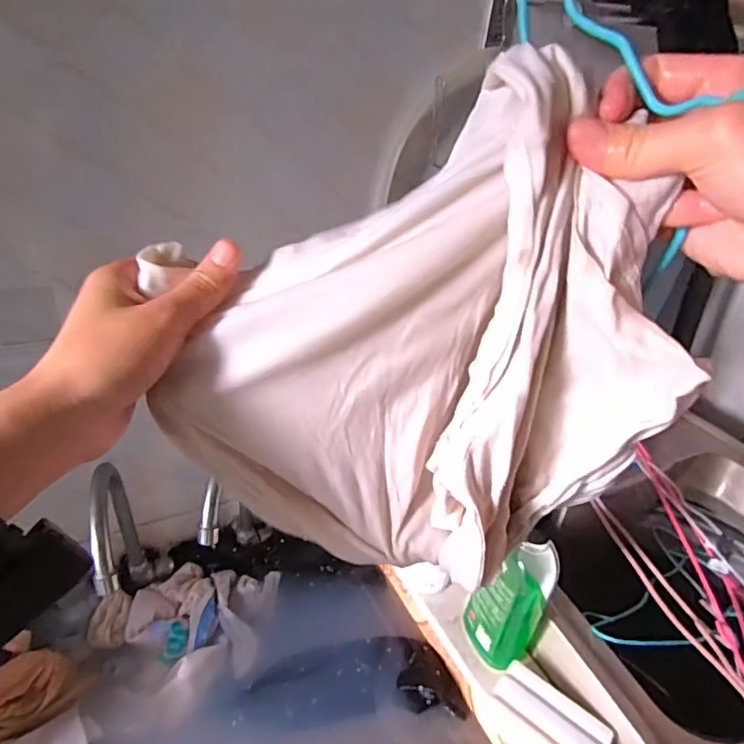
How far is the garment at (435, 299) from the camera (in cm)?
26.5
